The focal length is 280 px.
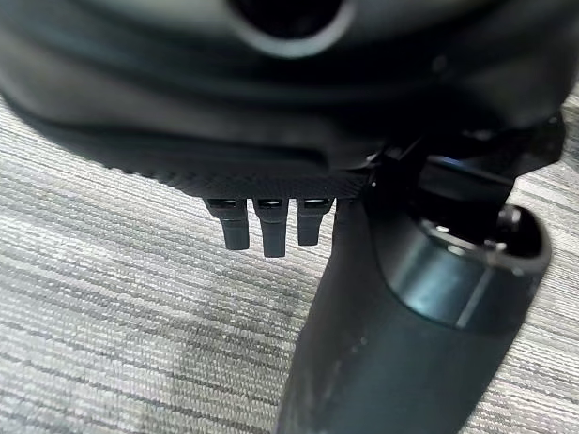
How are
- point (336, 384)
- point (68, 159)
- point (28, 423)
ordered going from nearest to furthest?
point (336, 384) → point (28, 423) → point (68, 159)

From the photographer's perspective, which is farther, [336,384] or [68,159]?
[68,159]

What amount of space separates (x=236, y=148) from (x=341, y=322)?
5.1 cm

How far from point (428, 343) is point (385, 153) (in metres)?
0.04

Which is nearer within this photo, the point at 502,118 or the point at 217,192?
the point at 502,118

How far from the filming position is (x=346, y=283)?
0.242 ft

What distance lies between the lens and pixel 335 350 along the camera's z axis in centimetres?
7.6

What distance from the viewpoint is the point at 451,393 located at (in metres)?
0.06

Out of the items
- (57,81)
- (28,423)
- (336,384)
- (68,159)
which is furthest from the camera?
(68,159)

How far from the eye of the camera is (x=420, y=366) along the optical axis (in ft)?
0.20

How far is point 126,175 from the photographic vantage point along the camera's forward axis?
0.22 metres

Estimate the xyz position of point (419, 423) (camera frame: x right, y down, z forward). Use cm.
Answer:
(3.2, 5.1, 6.8)

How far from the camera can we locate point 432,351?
5.9 cm

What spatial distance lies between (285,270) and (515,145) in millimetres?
153

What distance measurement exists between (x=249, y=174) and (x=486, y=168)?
0.183ft

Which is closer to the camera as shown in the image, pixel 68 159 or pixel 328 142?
pixel 328 142

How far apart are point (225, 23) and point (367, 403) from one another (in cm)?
8.6

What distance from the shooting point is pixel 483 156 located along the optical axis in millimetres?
62

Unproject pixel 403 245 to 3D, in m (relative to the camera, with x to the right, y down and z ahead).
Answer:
(0.024, 0.006, 0.059)

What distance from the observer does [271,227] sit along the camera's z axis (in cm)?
14.3

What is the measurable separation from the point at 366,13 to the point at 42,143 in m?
0.27

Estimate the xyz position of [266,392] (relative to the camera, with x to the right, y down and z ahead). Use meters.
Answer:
(-0.012, 0.093, 0.148)

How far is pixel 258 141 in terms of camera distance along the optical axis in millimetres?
61
